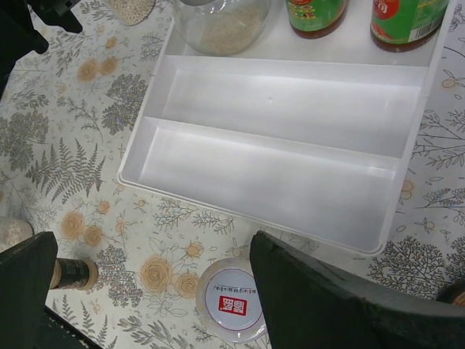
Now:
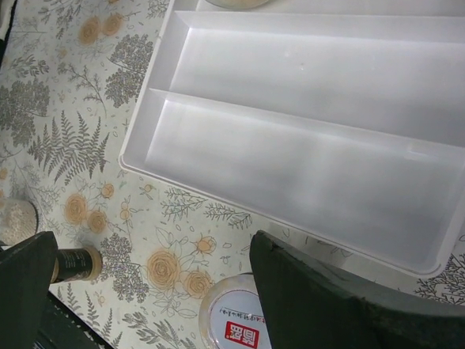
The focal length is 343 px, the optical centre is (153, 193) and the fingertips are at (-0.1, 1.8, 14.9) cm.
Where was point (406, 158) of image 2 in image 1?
[353, 169]
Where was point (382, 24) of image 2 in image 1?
[330, 69]
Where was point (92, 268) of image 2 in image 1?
[89, 277]
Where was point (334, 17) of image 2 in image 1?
[293, 63]
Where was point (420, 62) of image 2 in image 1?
[359, 98]
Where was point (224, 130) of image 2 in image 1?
[209, 151]
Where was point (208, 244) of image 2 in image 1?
[196, 248]
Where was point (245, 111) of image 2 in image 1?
[226, 134]
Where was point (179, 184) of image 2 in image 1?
[172, 195]
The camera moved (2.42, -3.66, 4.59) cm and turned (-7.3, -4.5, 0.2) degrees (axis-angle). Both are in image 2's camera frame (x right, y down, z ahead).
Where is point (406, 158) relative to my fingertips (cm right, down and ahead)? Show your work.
In image 1: (353, 169)
Lens distortion: small
Without the rotation = (353, 169) rotated by (7.3, 4.5, -0.2) degrees = (395, 121)
Parallax in y = 121 - 158 = -37 px
Pixels from centre = 121 - 193 = -72 px
Depth = (focal length × move down - pixels from centre × move ahead) / parallax = (343 × (-3.66) - (-72) × 4.59) / (-37) = (-1255.38 - (-330.48)) / (-37) = -924.9 / (-37) = 25.0 cm
Right of the camera ≈ 18.6 cm
Down from the camera ≈ -2.6 cm
Offset = (right, down, depth) - fingertips = (18.6, -2.6, 25.0) - (-0.1, 1.8, 14.9) = (18.7, -4.4, 10.1) cm
Would the fingertips close on that exact spot? no
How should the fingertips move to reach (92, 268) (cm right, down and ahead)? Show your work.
In image 1: (89, 277)
Lens distortion: small
Without the rotation = (89, 277) rotated by (7.3, 4.5, -0.2) degrees = (118, 231)
Parallax in y = 231 - 268 = -37 px
Pixels from centre = 231 - 193 = 38 px
Depth = (focal length × move down - pixels from centre × move ahead) / parallax = (343 × (-3.66) - 38 × 4.59) / (-37) = (-1255.38 - 174.42) / (-37) = -1429.8 / (-37) = 38.6 cm
Right of the camera = (x - centre x) × depth / focal length = (92 - 153) × 38.6 / 343 = -6.9 cm
Down from the camera = (y - centre y) × depth / focal length = (268 - 193) × 38.6 / 343 = 8.4 cm
Offset = (right, down, depth) - fingertips = (-6.9, 8.4, 38.6) - (-0.1, 1.8, 14.9) = (-6.8, 6.6, 23.7) cm
Would the fingertips close on that exact spot? no
